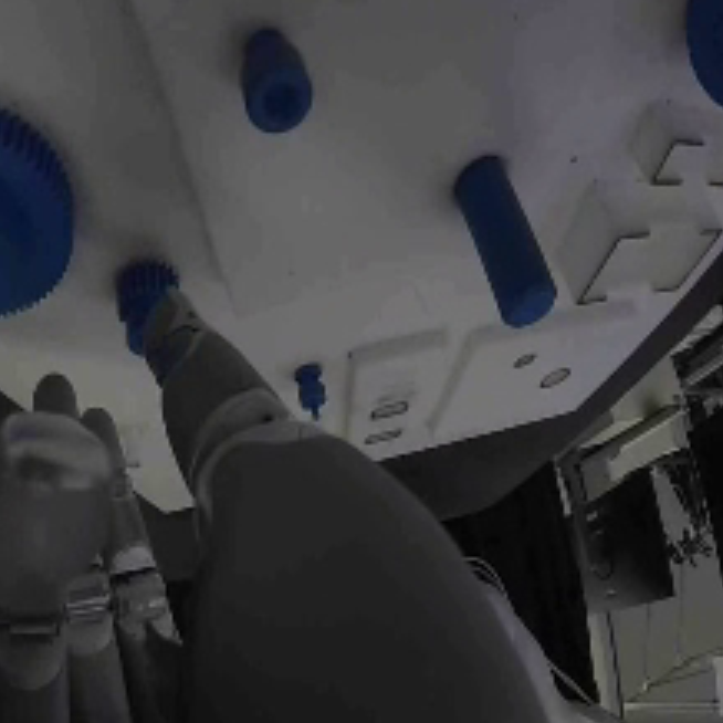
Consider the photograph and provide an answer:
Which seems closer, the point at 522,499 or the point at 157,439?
the point at 157,439

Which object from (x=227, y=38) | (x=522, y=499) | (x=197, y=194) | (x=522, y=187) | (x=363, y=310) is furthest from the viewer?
(x=522, y=499)

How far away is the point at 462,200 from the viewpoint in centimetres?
13.5

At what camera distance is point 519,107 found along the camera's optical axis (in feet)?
0.397

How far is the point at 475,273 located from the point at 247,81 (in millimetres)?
138

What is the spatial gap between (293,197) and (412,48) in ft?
0.148

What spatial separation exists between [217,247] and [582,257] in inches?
5.81

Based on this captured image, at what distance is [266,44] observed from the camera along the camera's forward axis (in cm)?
8.5

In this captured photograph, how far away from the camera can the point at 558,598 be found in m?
1.337

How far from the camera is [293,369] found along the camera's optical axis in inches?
8.78

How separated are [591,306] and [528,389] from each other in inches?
3.11

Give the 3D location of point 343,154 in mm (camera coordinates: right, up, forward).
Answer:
(-3, 44, 117)

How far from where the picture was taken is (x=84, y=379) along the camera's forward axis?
0.170 m

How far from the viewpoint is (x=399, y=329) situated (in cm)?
22.2

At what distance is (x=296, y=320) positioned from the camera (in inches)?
7.54

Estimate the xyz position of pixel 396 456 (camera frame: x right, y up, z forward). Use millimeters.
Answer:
(30, -62, 375)

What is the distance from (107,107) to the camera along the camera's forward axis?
95 mm

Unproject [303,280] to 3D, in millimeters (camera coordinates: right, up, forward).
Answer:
(-19, 22, 150)

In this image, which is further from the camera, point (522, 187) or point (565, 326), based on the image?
point (565, 326)

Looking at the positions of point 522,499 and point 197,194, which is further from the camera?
point 522,499

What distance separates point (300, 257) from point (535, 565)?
1.485 meters

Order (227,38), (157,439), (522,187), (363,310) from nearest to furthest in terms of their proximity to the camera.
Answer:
1. (227,38)
2. (522,187)
3. (363,310)
4. (157,439)

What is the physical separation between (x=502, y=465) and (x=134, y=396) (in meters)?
0.420
